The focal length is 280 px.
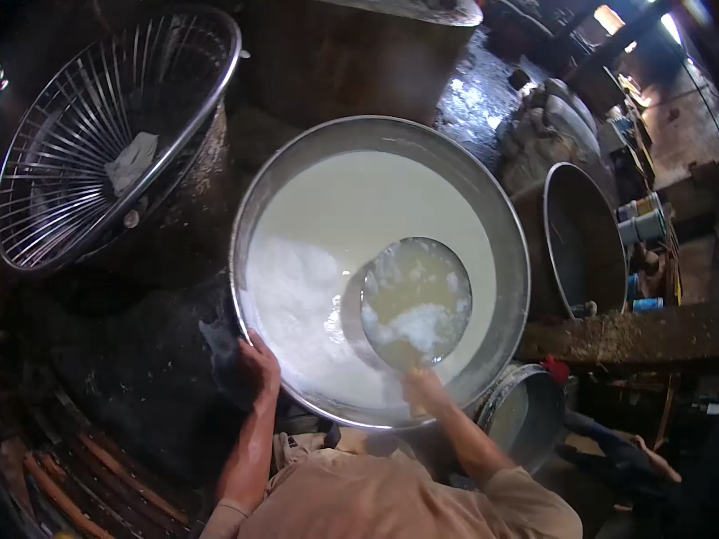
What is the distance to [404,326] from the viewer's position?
57.4cm

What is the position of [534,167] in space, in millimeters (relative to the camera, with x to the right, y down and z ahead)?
(1151, -678, 1473)

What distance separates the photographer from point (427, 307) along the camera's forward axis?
594 millimetres

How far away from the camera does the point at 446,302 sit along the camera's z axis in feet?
2.008

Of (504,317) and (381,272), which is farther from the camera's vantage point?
(504,317)

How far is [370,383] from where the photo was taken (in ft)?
2.236

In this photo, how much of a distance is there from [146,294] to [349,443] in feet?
3.868

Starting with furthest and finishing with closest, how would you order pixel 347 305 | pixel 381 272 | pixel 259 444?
pixel 347 305
pixel 381 272
pixel 259 444

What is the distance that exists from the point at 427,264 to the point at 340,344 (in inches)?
11.50

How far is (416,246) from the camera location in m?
0.595

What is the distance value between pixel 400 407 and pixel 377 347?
31.1 centimetres

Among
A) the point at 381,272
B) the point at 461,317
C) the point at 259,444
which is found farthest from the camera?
the point at 461,317

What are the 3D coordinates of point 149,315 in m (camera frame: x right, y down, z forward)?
(-1.015, 0.217, 1.040)

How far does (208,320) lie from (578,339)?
1.475 metres

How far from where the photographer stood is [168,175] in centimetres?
48.4

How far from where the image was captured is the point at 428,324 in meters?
0.592

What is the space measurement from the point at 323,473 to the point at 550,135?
205.4 cm

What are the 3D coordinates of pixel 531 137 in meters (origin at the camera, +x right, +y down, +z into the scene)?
(1.218, -0.943, 1.523)

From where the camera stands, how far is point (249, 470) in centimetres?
31.5

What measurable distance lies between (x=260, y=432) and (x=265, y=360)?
136mm

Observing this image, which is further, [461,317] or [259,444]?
[461,317]

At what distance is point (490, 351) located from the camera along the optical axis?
2.331 ft

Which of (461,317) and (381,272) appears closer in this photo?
(381,272)
